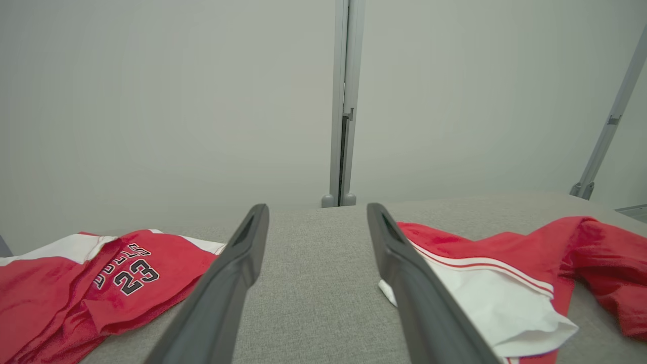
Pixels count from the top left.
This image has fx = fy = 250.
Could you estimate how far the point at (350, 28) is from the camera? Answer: 61.8 cm from the camera.
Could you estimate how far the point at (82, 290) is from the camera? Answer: 21.8 cm from the camera.
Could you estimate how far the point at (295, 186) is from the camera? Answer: 76.7 cm from the camera.
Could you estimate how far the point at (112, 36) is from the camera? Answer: 51.7 cm from the camera.
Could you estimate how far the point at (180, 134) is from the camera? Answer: 63.3 cm from the camera.
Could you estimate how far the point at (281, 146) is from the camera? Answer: 70.4 cm from the camera.
